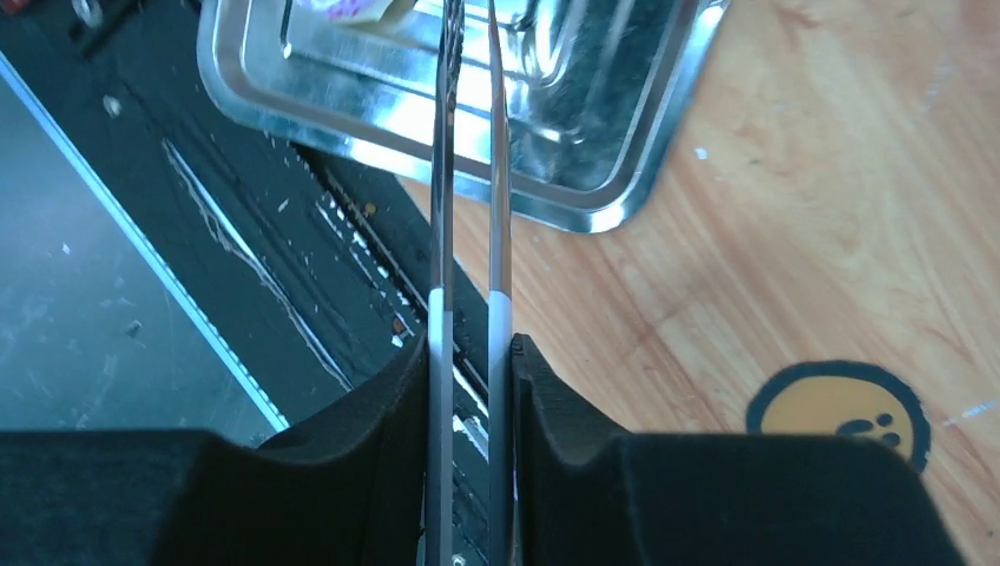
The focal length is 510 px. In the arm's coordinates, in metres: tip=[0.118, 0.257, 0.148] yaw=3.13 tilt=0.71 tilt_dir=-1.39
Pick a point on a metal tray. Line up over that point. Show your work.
Metal tray: at (317, 81)
Spot straight below the gripper: (525, 273)
Gap right in the picture ≈ -0.116 m
Gap up in the picture ≈ 0.105 m
Picture right, in the arm's axes = (cos(yaw), sin(yaw)) = (cos(3.13), sin(3.13)) = (-1.000, 0.012)
Picture up, in the arm's axes = (-sin(yaw), cos(yaw)) = (-0.012, -1.000)
Move = gap right × picture right + gap up × picture up = -0.116 × (-1.000, 0.012) + 0.105 × (-0.012, -1.000) = (0.115, -0.106) m
Target = tip + move = (0.118, 0.257) + (0.115, -0.106) = (0.233, 0.151) m
Length of the move = √(0.115² + (-0.106)²) = 0.156 m
Lined up before moving (within 0.02 m)? 0.156 ≥ 0.02, so no
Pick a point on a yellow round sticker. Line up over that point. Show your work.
Yellow round sticker: at (824, 397)
Spot straight below the gripper: (525, 273)
Gap right in the picture ≈ 0.160 m
Gap up in the picture ≈ -0.062 m
Picture right, in the arm's axes = (cos(yaw), sin(yaw)) = (cos(3.13), sin(3.13)) = (-1.000, 0.012)
Picture up, in the arm's axes = (-sin(yaw), cos(yaw)) = (-0.012, -1.000)
Move = gap right × picture right + gap up × picture up = 0.160 × (-1.000, 0.012) + (-0.062) × (-0.012, -1.000) = (-0.159, 0.064) m
Target = tip + move = (0.118, 0.257) + (-0.159, 0.064) = (-0.041, 0.321) m
Length of the move = √((-0.159)² + 0.064²) = 0.171 m
Lined up before moving (within 0.02 m)? 0.171 ≥ 0.02, so no
